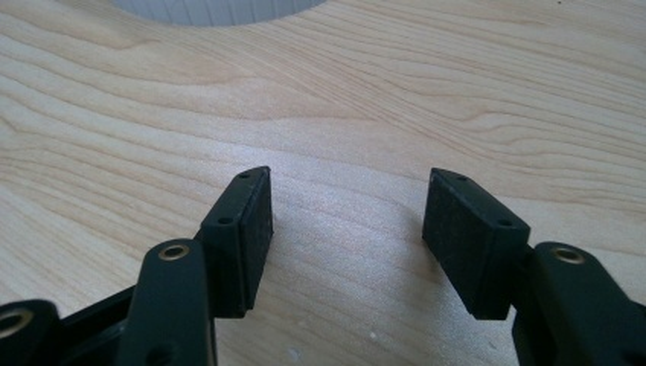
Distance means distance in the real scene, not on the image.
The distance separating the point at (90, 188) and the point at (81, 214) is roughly 1 centimeter.
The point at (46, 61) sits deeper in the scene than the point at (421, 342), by 5 centimeters.
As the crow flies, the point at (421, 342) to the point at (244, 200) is 6 centimeters.
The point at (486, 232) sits 7 centimeters from the camera.
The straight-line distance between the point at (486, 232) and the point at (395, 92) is 9 centimeters.
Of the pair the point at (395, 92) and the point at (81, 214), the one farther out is the point at (395, 92).
